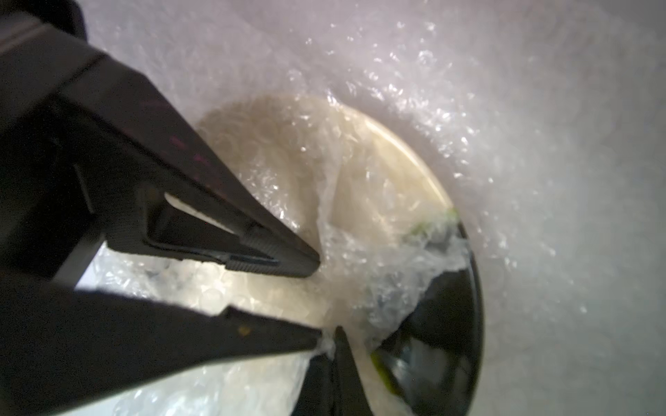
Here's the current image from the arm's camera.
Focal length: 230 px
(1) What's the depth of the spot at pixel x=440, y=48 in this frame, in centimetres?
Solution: approximately 9.0 centimetres
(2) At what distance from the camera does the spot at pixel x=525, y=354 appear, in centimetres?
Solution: approximately 8.3 centimetres
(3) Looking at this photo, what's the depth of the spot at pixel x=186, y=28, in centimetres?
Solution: approximately 12.5 centimetres
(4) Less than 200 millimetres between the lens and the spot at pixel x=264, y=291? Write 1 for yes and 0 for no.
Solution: 1
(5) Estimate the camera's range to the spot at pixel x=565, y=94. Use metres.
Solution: approximately 0.079 metres
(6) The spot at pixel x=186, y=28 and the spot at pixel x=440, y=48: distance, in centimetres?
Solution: approximately 12.9 centimetres
